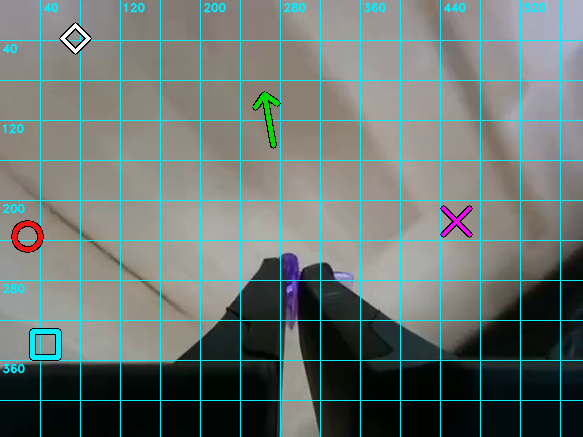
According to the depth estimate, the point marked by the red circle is 11.8 centimetres from the camera.
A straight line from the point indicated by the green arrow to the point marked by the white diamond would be 5.5 centimetres long.
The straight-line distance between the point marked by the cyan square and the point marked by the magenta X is 16.6 centimetres.
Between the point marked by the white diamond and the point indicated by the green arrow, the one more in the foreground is the point marked by the white diamond.
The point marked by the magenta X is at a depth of 17.0 centimetres.
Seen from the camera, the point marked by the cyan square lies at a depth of 13.5 centimetres.
